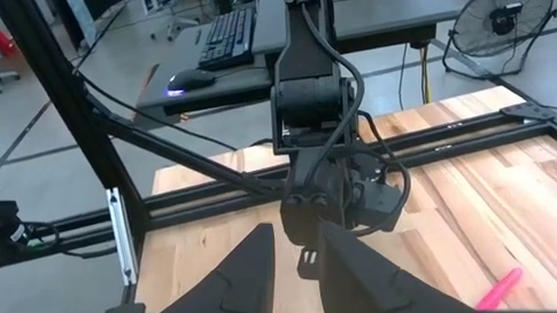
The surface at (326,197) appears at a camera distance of 0.33 m.
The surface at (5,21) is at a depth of 0.43 m.
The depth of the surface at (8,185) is 2.45 m.
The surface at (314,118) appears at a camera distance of 0.37 m.
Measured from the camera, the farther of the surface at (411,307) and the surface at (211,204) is the surface at (211,204).
